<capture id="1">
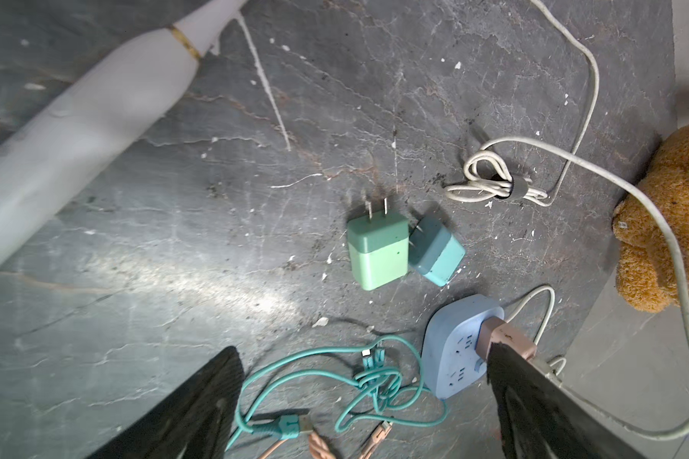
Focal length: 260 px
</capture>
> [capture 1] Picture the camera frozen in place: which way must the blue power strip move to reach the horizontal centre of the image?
Left.
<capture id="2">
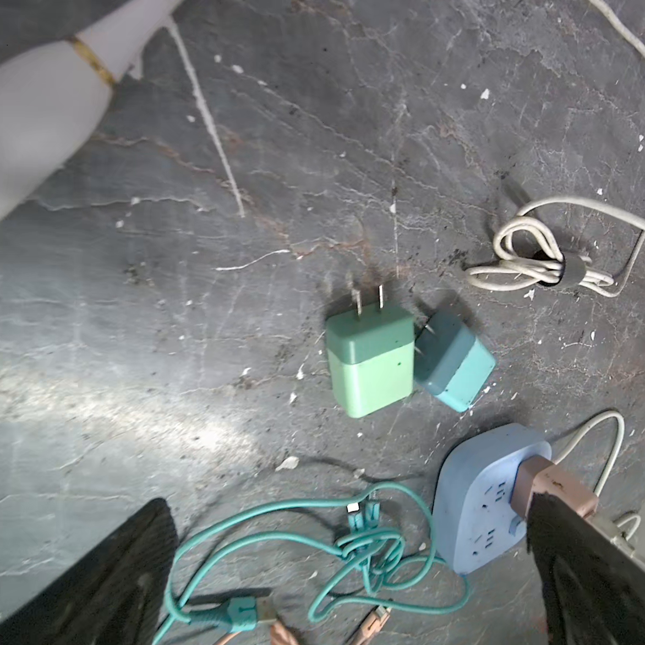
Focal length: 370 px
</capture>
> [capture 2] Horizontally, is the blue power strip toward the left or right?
Right.
